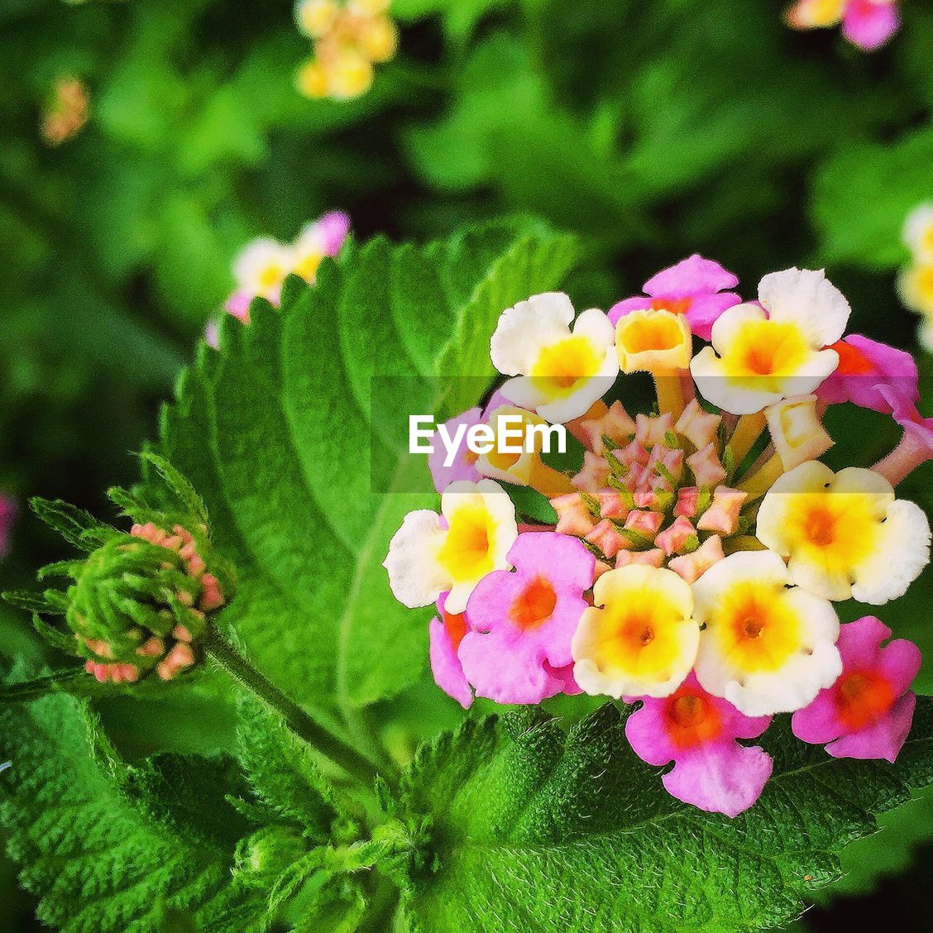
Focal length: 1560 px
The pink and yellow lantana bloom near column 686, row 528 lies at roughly 8 cm from the camera.
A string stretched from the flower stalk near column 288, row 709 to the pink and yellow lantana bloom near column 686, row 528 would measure 3 cm.
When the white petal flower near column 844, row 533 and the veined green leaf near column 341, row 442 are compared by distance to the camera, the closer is the white petal flower.
